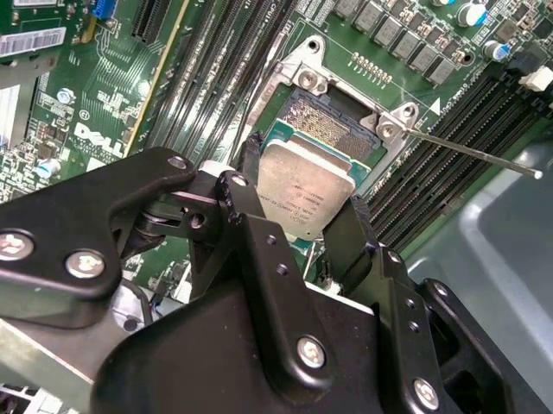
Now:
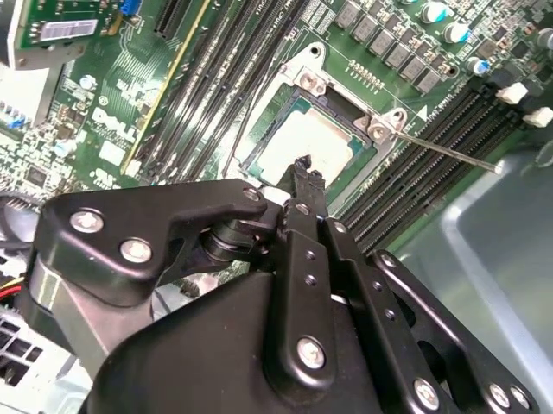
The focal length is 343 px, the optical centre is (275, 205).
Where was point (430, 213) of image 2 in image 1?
[447, 213]
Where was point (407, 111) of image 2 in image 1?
[418, 105]
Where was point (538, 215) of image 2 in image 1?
out of view
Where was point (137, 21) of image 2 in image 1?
[114, 25]
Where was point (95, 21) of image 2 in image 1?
[63, 28]
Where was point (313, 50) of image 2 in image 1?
[311, 44]
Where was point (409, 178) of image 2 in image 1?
[424, 178]
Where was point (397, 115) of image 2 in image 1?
[407, 110]
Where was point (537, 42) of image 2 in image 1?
out of view
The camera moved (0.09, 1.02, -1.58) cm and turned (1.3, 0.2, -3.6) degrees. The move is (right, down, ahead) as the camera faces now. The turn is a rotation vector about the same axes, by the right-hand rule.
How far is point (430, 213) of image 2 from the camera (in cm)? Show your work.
Match in image 1: (447, 213)
Lens distortion: small
Without the rotation = (447, 213) rotated by (-1.3, -0.2, 3.6) degrees = (445, 232)
Parallax in y = 232 − 213 = 19 px
Pixels from centre = 232 − 205 = 27 px
Depth = (focal length × move down − pixels from centre × move ahead) ÷ parallax = (343 × 1.02 − 27 × (-1.58)) ÷ 19 = (349.86 − (-42.66)) ÷ 19 = 392.52 ÷ 19 = 20.7 cm
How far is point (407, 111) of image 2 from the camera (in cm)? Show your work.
Match in image 1: (418, 105)
Lens distortion: small
Without the rotation = (418, 105) rotated by (-1.3, -0.2, 3.6) degrees = (421, 123)
Parallax in x = 421 − 407 = 14 px
Pixels from centre = 421 − 275 = 146 px
Depth = (focal length × move right − pixels from centre × move ahead) ÷ parallax = (343 × 0.09 − 146 × (-1.58)) ÷ 14 = (30.87 − (-230.68)) ÷ 14 = 261.55 ÷ 14 = 18.7 cm
